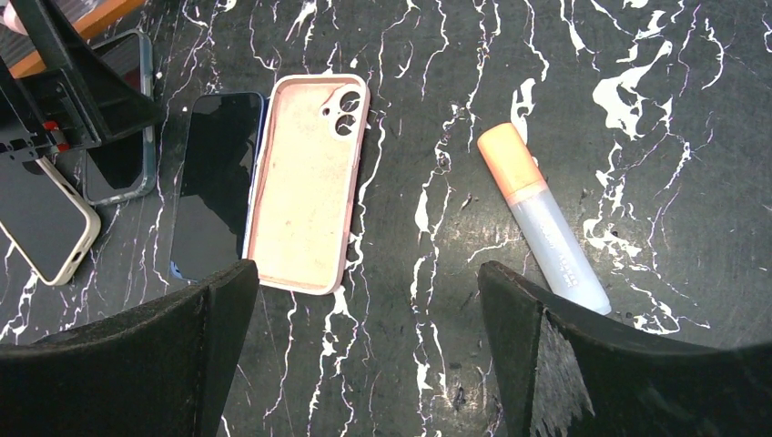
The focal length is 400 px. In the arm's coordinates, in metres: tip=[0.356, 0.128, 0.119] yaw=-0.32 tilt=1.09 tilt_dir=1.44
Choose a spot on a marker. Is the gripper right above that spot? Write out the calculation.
Marker: pixel (572, 279)
Spot straight below the gripper: (430, 278)
Offset right in the image ≈ 0.079 m
Offset up in the image ≈ -0.003 m
Image right, in the arm's axes = (cos(yaw), sin(yaw)) = (cos(-0.32), sin(-0.32)) = (0.949, -0.315)
Image up, in the arm's axes = (-sin(yaw), cos(yaw)) = (0.315, 0.949)
Move = offset right × image right + offset up × image up = 0.079 × (0.949, -0.315) + (-0.003) × (0.315, 0.949) = (0.074, -0.028) m
New position = tip + move = (0.356, 0.128) + (0.074, -0.028) = (0.430, 0.100) m
Length of the move = √(0.074² + (-0.028)²) = 0.079 m
Lined up (within 0.02 m)? 0.079 ≥ 0.02, so no
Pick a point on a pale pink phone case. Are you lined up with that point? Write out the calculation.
Pale pink phone case: pixel (304, 184)
Spot straight below the gripper: (430, 278)
Offset right in the image ≈ -0.087 m
Offset up in the image ≈ 0.068 m
Image right, in the arm's axes = (cos(yaw), sin(yaw)) = (cos(-0.32), sin(-0.32)) = (0.949, -0.315)
Image up, in the arm's axes = (-sin(yaw), cos(yaw)) = (0.315, 0.949)
Move = offset right × image right + offset up × image up = -0.087 × (0.949, -0.315) + 0.068 × (0.315, 0.949) = (-0.061, 0.092) m
New position = tip + move = (0.356, 0.128) + (-0.061, 0.092) = (0.295, 0.220) m
Length of the move = √((-0.061)² + 0.092²) = 0.110 m
Lined up (within 0.02 m)? 0.110 ≥ 0.02, so no
